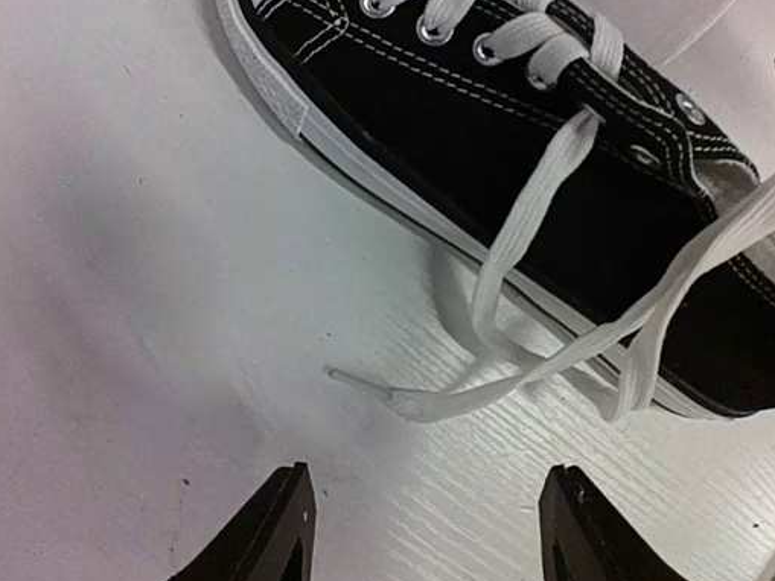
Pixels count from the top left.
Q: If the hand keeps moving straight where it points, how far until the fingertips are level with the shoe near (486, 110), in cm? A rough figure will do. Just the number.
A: 7
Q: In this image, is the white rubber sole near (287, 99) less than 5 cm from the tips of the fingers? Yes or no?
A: no
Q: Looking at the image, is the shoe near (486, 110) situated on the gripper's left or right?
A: right
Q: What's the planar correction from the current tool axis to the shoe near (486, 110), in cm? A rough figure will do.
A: 1 right, 6 up
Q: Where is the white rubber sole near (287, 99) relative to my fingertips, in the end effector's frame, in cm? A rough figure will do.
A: 4 left, 6 up, 8 forward
